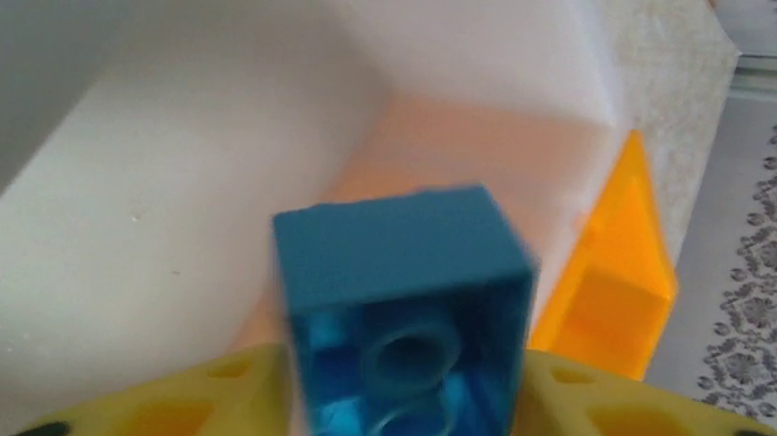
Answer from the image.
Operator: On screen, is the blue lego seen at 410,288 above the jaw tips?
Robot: Yes.
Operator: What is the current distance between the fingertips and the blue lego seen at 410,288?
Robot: Estimated at 3.3 centimetres.
